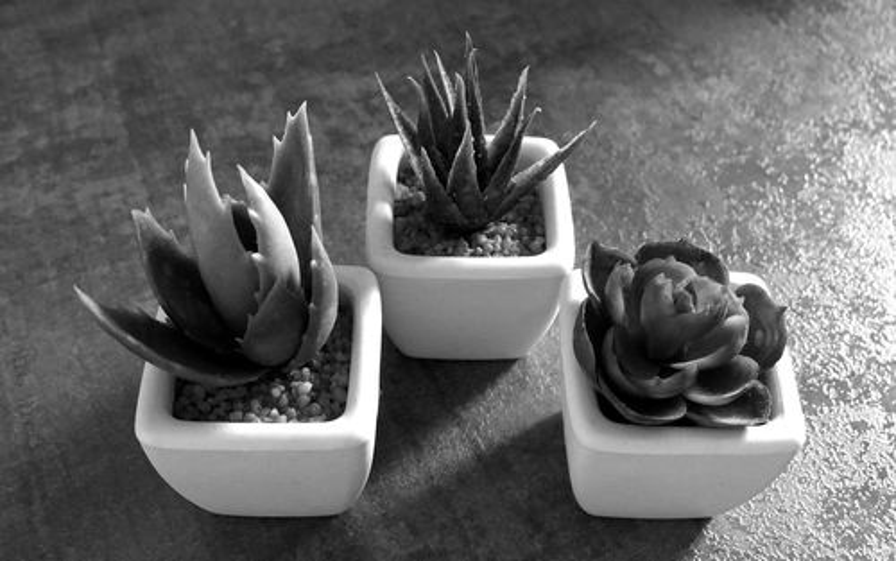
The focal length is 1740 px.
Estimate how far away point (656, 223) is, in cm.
57.0
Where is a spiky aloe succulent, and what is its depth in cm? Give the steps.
Position in the image: (233, 273)
Edges: (169, 370), (305, 108)
Apparent size = √((305 − 169)² + (370 − 108)²) = 295 px
True size ≈ 7.6 cm
Depth = focal length × true size ÷ apparent size = 1740 × 7.6 ÷ 295 = 44.8 cm
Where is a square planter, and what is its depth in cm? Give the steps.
Position in the image: (275, 445)
Edges: (169, 484), (379, 384)
Apparent size = √((379 − 169)² + (484 − 384)²) = 233 px
True size ≈ 6.0 cm
Depth = focal length × true size ÷ apparent size = 1740 × 6.0 ÷ 233 = 44.8 cm
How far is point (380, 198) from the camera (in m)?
0.497
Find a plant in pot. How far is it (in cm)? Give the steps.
Position in the image: (255, 345)
Edges: (194, 137), (269, 513)
Apparent size = √((269 − 194)² + (513 − 137)²) = 383 px
True size ≈ 10.0 cm
Depth = focal length × true size ÷ apparent size = 1740 × 10.0 ÷ 383 = 45.4 cm
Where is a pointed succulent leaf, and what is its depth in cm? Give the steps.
Position in the image: (217, 244)
Edges: (190, 133), (241, 334)
Apparent size = √((241 − 190)² + (334 − 133)²) = 207 px
True size ≈ 5.2 cm
Depth = focal length × true size ÷ apparent size = 1740 × 5.2 ÷ 207 = 43.7 cm
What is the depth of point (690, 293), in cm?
44.3
